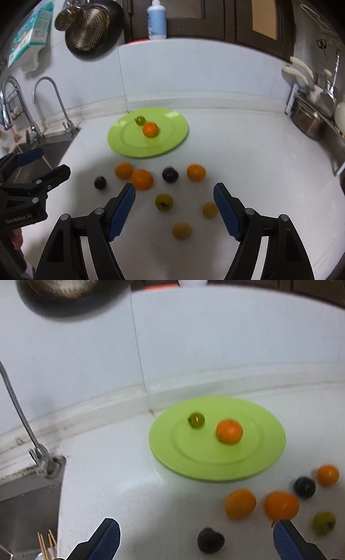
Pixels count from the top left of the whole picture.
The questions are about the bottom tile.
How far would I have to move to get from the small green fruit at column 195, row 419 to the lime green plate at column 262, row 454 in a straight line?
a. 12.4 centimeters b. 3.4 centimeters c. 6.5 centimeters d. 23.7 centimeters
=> a
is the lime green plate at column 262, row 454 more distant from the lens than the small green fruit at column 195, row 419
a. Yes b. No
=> b
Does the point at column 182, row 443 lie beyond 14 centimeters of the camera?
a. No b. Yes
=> b
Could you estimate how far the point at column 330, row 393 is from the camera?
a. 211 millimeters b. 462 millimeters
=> b
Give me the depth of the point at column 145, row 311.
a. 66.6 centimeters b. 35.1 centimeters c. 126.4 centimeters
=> b
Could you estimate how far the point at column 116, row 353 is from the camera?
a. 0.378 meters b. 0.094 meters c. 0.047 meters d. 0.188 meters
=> a
